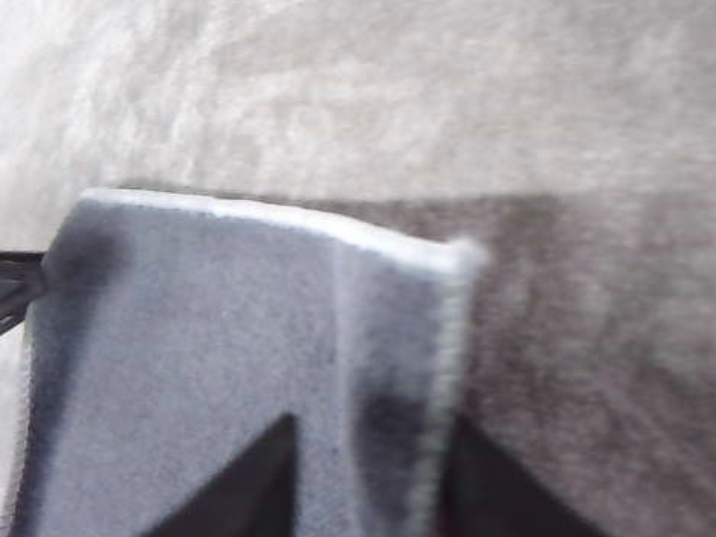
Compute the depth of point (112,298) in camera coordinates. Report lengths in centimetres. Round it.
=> 26 cm
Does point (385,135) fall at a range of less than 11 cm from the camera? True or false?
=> false
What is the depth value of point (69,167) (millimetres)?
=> 335 mm
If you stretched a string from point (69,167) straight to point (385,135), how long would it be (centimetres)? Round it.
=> 22 cm
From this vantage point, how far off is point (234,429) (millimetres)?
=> 193 mm
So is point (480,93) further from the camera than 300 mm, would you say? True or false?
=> false
